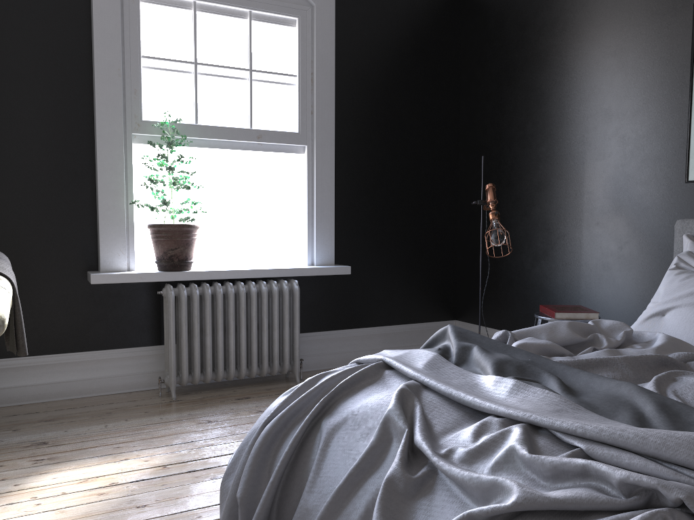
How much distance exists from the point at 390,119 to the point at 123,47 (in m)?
2.28

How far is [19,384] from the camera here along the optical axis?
164 inches

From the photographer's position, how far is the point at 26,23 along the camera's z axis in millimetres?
4046

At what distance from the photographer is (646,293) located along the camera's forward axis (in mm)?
4028

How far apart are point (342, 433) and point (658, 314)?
198cm

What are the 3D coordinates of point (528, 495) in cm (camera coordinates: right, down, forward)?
(40, 50, 133)

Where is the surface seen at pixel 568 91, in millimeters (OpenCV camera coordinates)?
(1681, -1371, 4566)

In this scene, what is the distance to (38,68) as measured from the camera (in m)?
4.10

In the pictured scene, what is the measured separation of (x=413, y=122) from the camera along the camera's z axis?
5.50 metres

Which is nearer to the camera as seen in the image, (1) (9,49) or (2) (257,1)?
(1) (9,49)

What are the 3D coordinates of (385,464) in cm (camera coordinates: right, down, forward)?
(12, 58, 181)

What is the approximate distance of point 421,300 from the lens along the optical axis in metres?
5.68

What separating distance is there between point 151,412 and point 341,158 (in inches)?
101

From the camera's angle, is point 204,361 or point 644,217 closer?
point 644,217

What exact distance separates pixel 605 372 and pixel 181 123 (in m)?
3.44

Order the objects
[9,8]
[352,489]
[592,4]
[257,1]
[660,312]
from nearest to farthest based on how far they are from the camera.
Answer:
[352,489] < [660,312] < [9,8] < [592,4] < [257,1]

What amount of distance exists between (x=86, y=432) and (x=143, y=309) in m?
1.15

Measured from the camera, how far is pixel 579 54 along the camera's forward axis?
446cm

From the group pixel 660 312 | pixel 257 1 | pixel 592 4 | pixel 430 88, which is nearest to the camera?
pixel 660 312

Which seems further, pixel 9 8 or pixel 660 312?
pixel 9 8

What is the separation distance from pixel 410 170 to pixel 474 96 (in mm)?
903

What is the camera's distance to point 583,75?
4432mm

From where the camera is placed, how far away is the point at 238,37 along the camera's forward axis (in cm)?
462
